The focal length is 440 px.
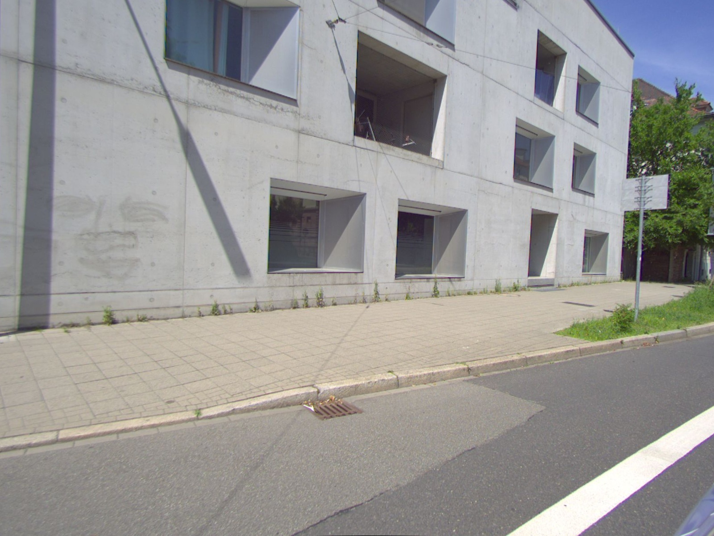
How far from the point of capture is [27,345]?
19.5 ft

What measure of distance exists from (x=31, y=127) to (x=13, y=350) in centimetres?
315

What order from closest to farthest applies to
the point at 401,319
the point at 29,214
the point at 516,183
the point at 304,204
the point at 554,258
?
1. the point at 29,214
2. the point at 401,319
3. the point at 304,204
4. the point at 516,183
5. the point at 554,258

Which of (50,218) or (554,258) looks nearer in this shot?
(50,218)

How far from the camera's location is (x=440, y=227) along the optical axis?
1399 centimetres

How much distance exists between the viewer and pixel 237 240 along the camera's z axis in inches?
350

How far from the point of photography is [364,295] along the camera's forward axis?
36.8ft

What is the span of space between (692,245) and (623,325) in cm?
2806

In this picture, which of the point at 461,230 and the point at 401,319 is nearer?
the point at 401,319

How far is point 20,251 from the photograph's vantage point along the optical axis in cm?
666

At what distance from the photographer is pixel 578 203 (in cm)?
1970

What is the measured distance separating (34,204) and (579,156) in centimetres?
2125

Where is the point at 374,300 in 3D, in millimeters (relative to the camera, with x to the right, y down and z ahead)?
(454, 815, 11482)

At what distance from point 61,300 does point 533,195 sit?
15310mm

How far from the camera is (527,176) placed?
1909cm

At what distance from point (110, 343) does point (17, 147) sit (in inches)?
121

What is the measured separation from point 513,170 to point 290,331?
11.6 meters

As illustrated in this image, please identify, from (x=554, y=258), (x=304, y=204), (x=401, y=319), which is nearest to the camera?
(x=401, y=319)

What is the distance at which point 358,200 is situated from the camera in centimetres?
1105

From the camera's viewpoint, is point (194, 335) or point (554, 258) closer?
point (194, 335)

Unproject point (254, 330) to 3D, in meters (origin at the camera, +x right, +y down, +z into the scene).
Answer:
(-1.69, 1.00, 7.42)

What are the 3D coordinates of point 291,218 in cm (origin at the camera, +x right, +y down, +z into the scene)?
(-200, -148, 1374)

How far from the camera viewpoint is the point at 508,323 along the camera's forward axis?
910 cm
